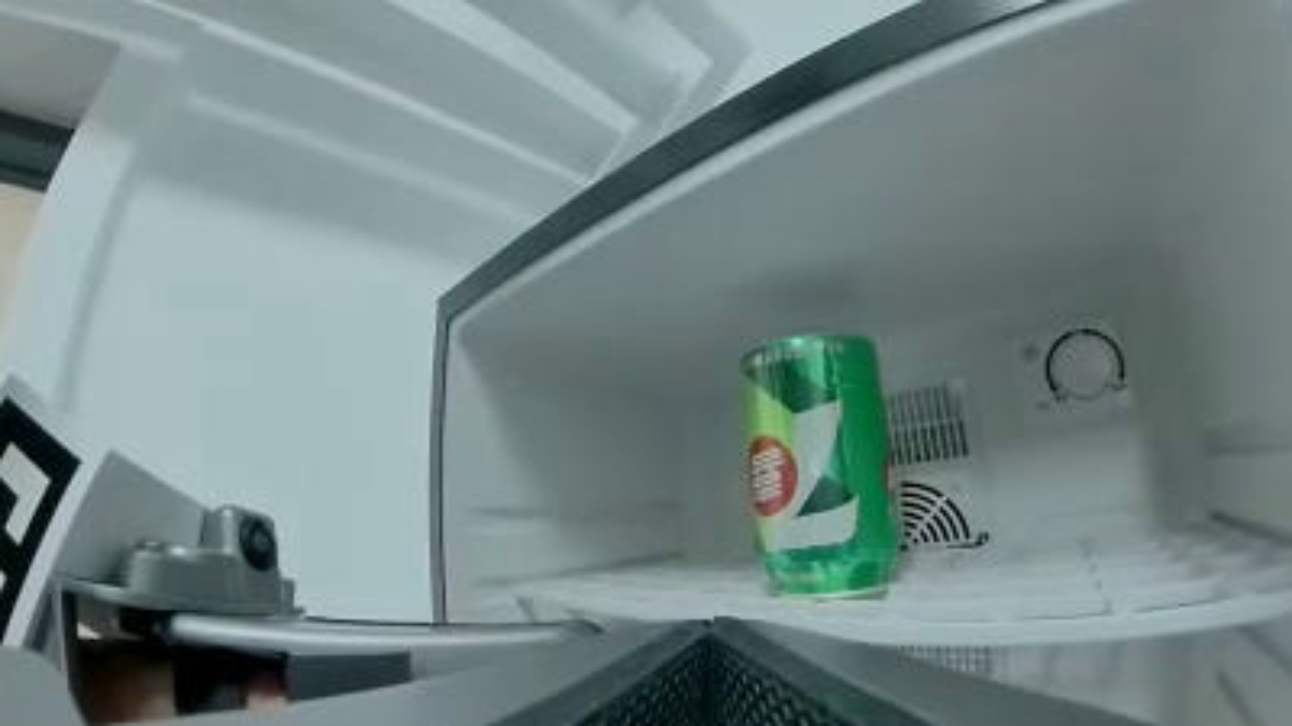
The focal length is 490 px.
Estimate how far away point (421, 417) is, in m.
0.767
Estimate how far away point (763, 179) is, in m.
0.160
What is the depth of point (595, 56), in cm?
89.1
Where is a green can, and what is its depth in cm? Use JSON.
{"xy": [818, 408], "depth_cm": 19.6}
